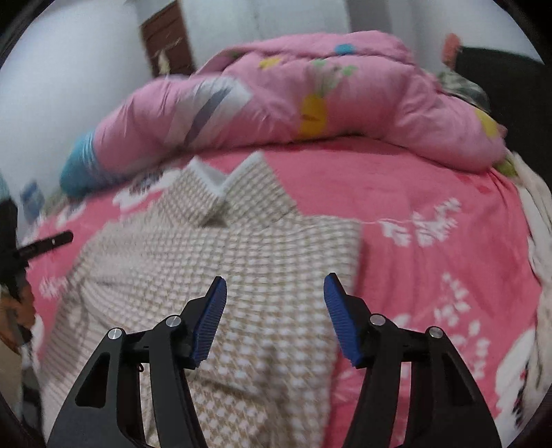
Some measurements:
[request] How far does the camera sit from the rolled pink quilt at (310, 96)? Answer in a sentence.
[reply] The image puts the rolled pink quilt at (310, 96) at a depth of 15 in.
[request] How far does the camera sit from the shirt at (241, 261)? Answer in a sentence.
[reply] The image puts the shirt at (241, 261) at a depth of 9 in.
[request] How far does the camera sit from the point at (139, 160)? Answer in a sentence.
[reply] The image puts the point at (139, 160) at a depth of 22 in.
